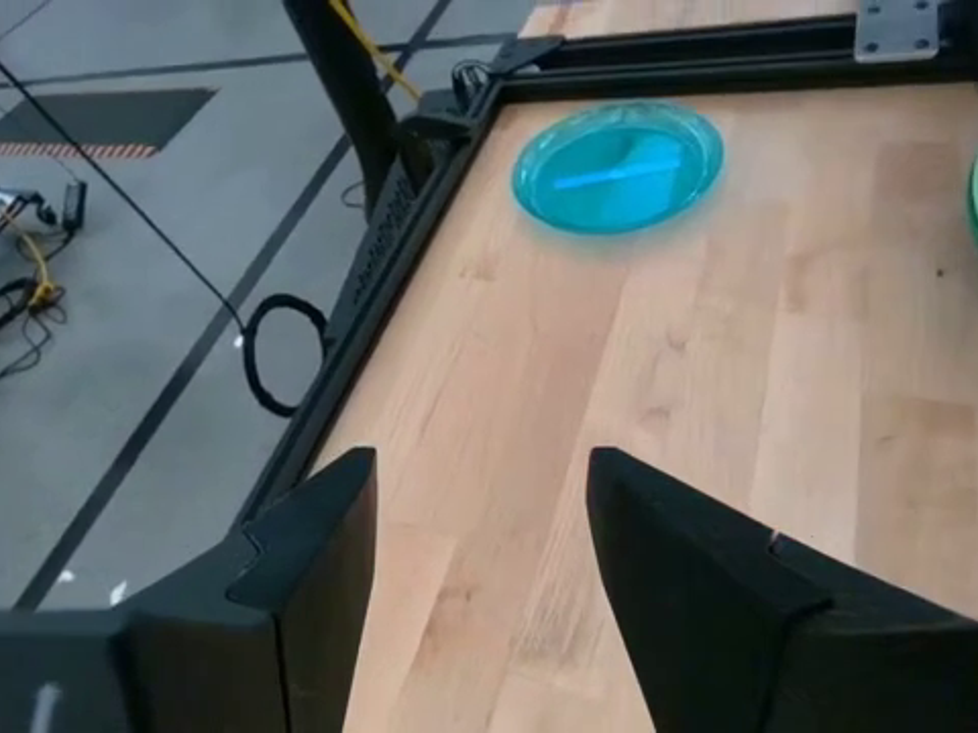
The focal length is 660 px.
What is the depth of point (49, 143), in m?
3.147
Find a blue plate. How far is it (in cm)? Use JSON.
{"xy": [620, 163], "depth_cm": 51.3}
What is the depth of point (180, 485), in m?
1.609
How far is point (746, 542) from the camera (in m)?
0.072
